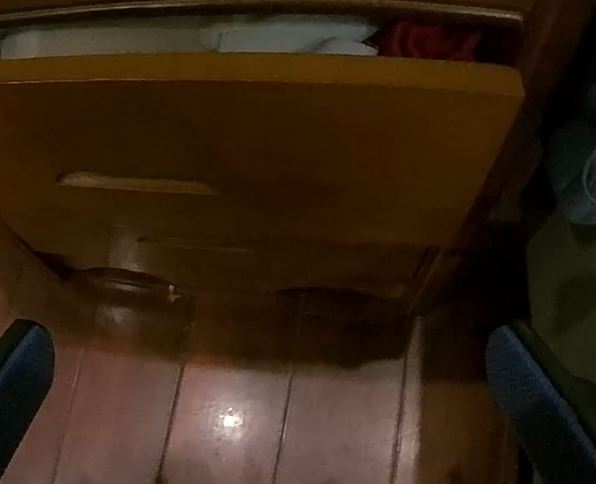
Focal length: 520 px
Give the range difference of the spot at pixel (38, 237) relative to the spot at pixel (403, 165). Answer in a sentence. Answer: In this image, the spot at pixel (38, 237) is behind the spot at pixel (403, 165) by roughly 178 millimetres.
From where this photo was taken, how far away is the spot at pixel (555, 172)? Answer in a sentence. Answer: From the look of it, the spot at pixel (555, 172) is 244 millimetres from the camera.
hey which is further back, the spot at pixel (271, 408) or the spot at pixel (341, 64)
Answer in a sentence. Answer: Between the spot at pixel (271, 408) and the spot at pixel (341, 64), the one lying at greater depth is the spot at pixel (271, 408).
